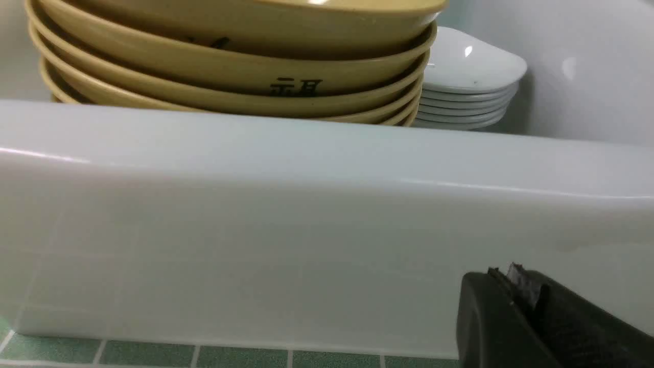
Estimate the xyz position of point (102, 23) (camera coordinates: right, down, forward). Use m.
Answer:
(-0.083, -0.061, 0.170)

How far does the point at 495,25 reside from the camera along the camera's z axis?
0.478m

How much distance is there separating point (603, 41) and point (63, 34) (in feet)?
1.036

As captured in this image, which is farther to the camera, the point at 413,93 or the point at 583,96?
the point at 583,96

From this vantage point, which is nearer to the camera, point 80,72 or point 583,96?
point 80,72

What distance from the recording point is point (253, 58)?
17.7 cm

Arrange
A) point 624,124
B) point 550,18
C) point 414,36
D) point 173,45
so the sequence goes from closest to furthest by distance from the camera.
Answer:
1. point 173,45
2. point 414,36
3. point 624,124
4. point 550,18

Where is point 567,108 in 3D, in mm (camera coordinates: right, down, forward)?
(174, -60, 338)

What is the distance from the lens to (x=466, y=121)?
36.2cm

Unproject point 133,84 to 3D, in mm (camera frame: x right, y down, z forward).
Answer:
(-78, -42, 184)

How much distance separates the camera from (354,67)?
0.197 m

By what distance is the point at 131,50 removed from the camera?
0.178m

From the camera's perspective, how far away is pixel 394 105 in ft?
0.746

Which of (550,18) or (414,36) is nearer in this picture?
(414,36)

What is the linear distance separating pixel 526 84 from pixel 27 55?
1.210ft

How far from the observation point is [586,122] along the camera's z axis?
1.033 feet

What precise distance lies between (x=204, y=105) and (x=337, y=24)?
62mm

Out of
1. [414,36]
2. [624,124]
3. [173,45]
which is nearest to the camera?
[173,45]

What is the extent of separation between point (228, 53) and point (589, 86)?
259mm

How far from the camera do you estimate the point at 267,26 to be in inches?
6.80

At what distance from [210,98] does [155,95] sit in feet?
0.074

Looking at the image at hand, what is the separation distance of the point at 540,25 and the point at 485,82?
0.081 metres

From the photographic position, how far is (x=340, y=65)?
0.193 metres
